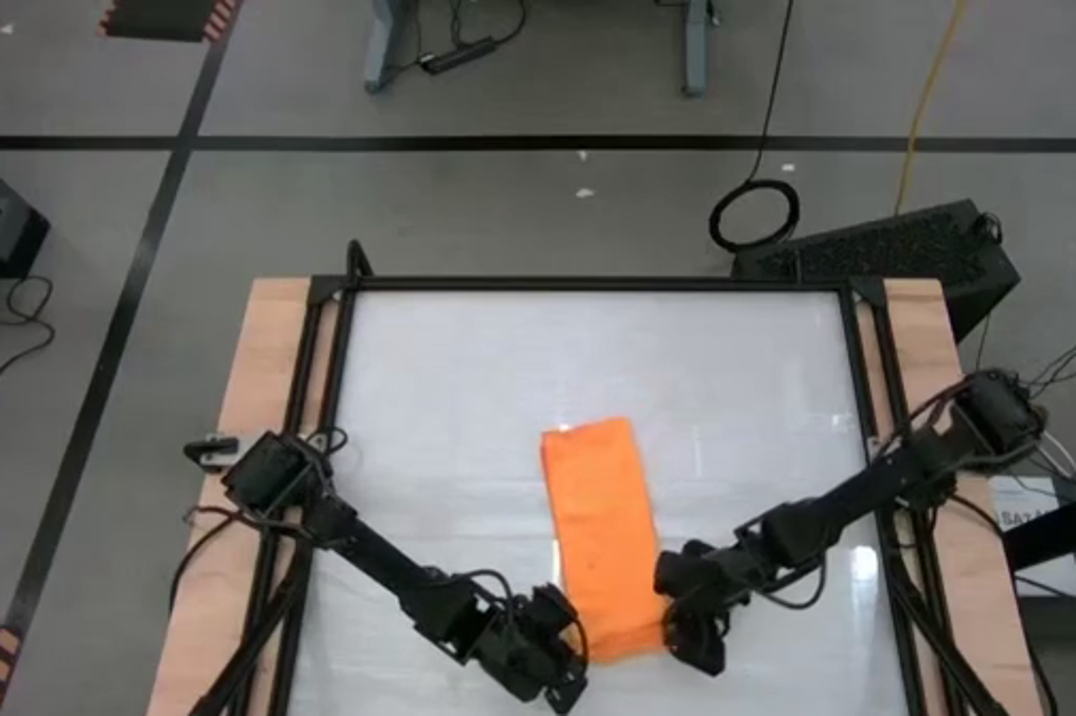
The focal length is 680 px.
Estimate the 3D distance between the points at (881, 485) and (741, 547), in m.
0.173
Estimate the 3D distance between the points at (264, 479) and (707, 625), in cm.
54.1
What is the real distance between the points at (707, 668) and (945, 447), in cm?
37.3
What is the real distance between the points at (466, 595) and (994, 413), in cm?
58.5
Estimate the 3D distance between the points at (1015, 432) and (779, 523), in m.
0.253
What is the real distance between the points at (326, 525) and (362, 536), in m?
0.040
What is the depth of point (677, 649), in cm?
80.8
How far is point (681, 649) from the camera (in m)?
0.799
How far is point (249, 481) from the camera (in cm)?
66.2
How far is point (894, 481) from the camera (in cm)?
68.4
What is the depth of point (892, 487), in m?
0.686
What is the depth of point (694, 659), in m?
0.798
